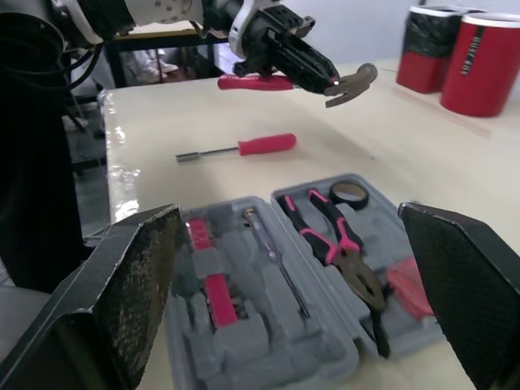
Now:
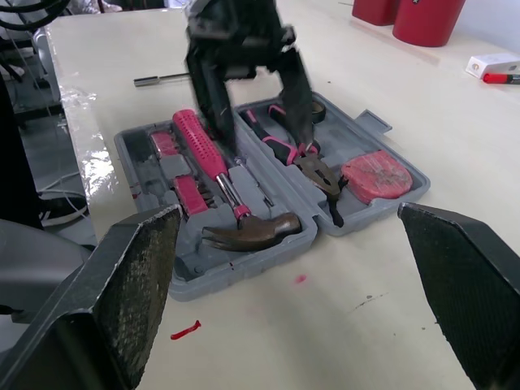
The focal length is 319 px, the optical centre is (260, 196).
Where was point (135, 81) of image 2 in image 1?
[177, 157]
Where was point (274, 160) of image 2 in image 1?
[311, 259]
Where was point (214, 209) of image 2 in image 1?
[245, 320]
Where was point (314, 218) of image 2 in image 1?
[354, 341]
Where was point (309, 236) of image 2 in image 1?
[348, 367]
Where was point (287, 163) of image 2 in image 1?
[325, 263]
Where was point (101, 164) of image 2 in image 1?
hidden
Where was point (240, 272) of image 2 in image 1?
out of view
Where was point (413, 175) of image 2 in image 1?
hidden
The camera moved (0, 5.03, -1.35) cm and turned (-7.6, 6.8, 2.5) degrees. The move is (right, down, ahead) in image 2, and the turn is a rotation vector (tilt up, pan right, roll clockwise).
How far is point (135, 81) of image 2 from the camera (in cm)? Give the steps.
Same point in image 1: (177, 157)
Lens distortion: small
With the camera's turn undone = (177, 157) rotated by (7.6, -6.8, -2.5) degrees = (130, 115)
Disparity in y = 115 − 81 = 34 px
Pixels from centre = 115 − 196 = -81 px
Depth = (focal length × move down − pixels from centre × move ahead) ÷ disparity = (319 × 5.03 − (-81) × (-1.35)) ÷ 34 = (1604.57 − 109.35) ÷ 34 = 1495.22 ÷ 34 = 44.0 cm
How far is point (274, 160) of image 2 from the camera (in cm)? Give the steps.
Same point in image 1: (311, 259)
Lens distortion: small
With the camera's turn undone = (311, 259) rotated by (7.6, -6.8, -2.5) degrees = (274, 214)
Disparity in y = 214 − 160 = 54 px
Pixels from centre = 214 − 196 = 18 px
Depth = (focal length × move down − pixels from centre × move ahead) ÷ disparity = (319 × 5.03 − 18 × (-1.35)) ÷ 54 = (1604.57 − (-24.3)) ÷ 54 = 1628.87 ÷ 54 = 30.2 cm
